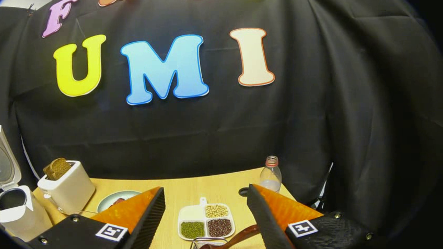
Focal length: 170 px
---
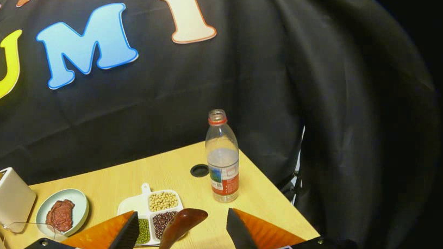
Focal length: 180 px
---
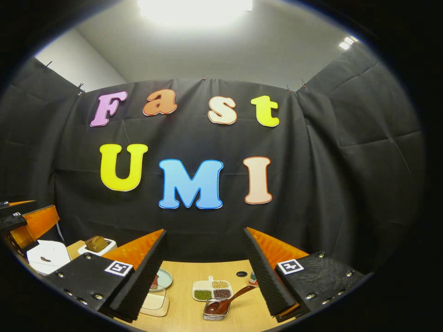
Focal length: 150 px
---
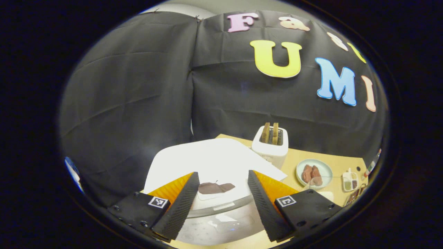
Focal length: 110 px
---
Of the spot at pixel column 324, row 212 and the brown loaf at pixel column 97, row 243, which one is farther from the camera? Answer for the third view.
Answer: The spot at pixel column 324, row 212, it's more distant.
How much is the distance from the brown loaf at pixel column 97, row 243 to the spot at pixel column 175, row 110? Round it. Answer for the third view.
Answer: Estimated: 95 cm.
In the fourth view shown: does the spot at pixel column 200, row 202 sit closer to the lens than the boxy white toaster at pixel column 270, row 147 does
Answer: yes
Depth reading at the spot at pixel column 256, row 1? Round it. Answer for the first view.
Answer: Looks like 60 cm.
